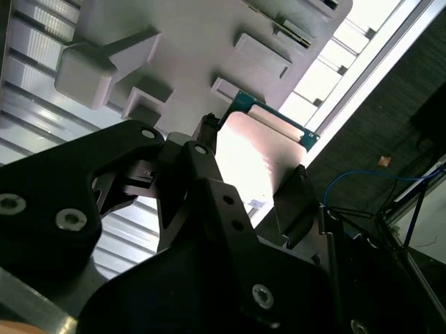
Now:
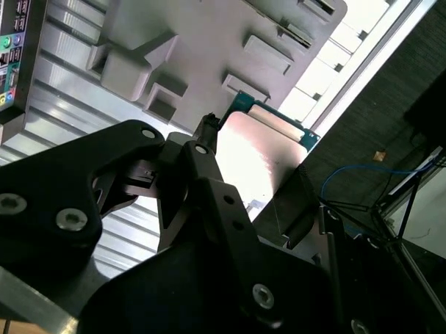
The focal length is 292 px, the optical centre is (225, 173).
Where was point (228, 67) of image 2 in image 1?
[217, 70]
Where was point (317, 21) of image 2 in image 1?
[318, 17]
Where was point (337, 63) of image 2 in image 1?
[341, 65]
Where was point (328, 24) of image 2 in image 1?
[331, 21]
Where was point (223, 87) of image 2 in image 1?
[212, 92]
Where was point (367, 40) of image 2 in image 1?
[375, 39]
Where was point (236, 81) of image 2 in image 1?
[227, 85]
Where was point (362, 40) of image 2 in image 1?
[369, 39]
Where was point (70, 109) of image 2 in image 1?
[47, 114]
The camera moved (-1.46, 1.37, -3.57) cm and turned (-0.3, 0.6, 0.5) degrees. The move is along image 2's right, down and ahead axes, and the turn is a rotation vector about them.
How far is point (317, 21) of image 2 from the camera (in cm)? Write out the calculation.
Match in image 1: (318, 17)
Lens distortion: small
With the camera's turn undone = (318, 17) rotated by (0.3, -0.6, -0.5) degrees = (314, 15)
Shift in y = 15 − 21 = -6 px, too small to triangulate
Depth by eye ≈ 30.0 cm
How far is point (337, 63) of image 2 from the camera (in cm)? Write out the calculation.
Match in image 1: (341, 65)
Lens distortion: small
With the camera's turn undone = (341, 65) rotated by (0.3, -0.6, -0.5) degrees = (337, 63)
Shift in x = 337 − 337 = 0 px, too small to triangulate
Depth by eye ≈ 32.8 cm
